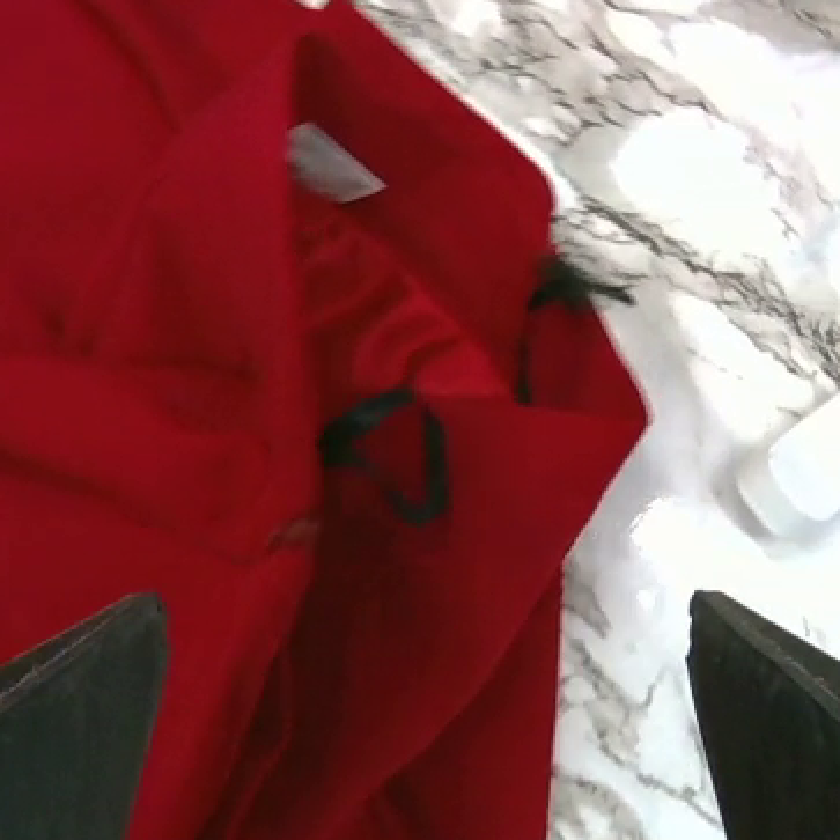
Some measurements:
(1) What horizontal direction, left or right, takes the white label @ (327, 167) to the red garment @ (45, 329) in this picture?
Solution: Left.
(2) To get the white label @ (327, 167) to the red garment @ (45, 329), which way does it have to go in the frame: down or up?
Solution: Down.
